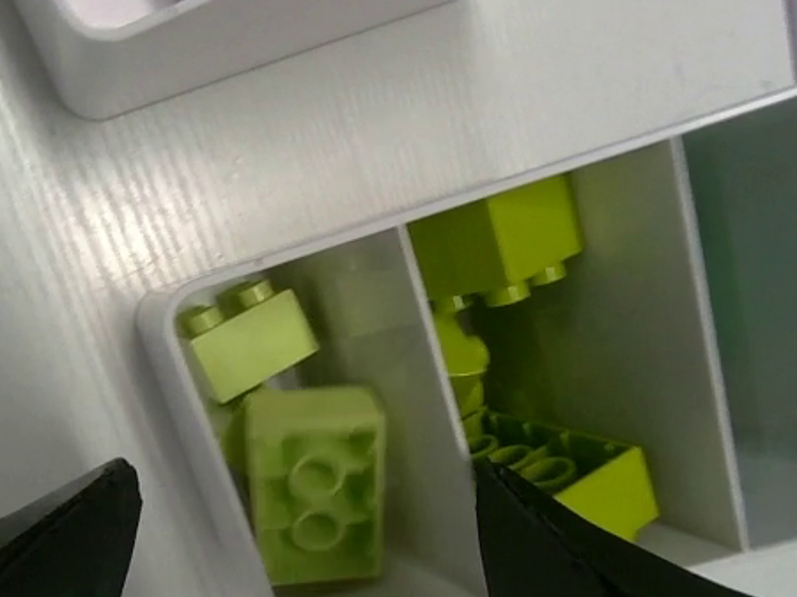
the small lime-green studded plastic brick at <317, 441> real width:
34 mm.
the small lime-green studded plastic brick at <317, 441> major axis length:
51 mm.
